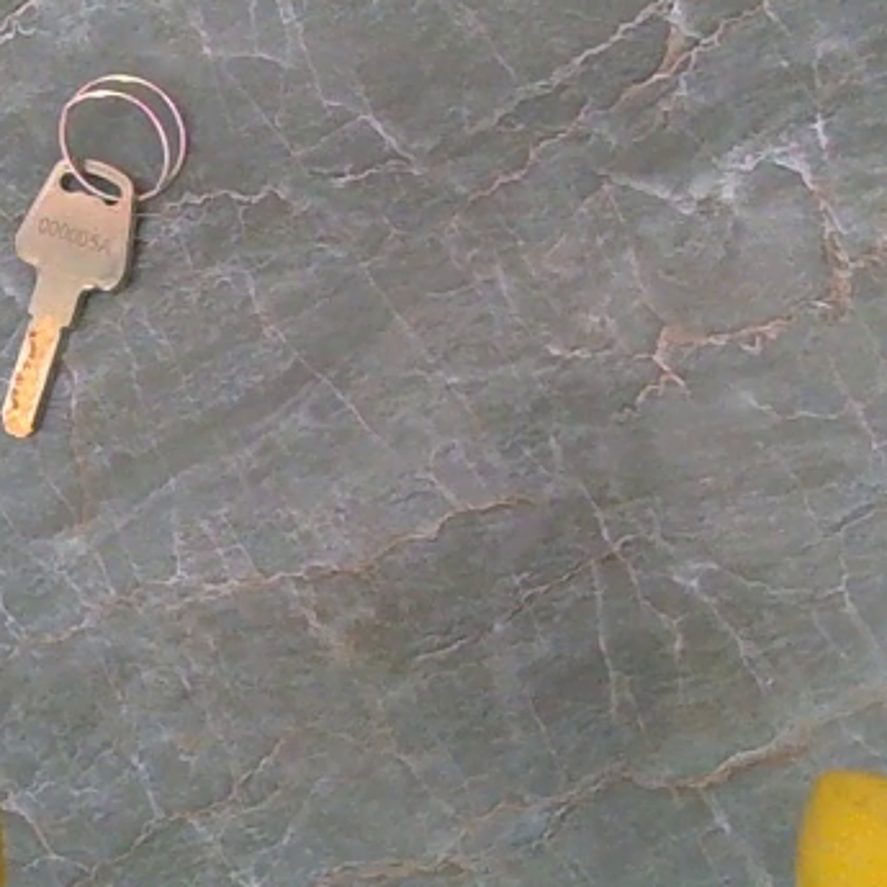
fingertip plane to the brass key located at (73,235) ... 114 millimetres
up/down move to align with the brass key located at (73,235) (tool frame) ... up by 26 millimetres
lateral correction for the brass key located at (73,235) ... left by 60 millimetres
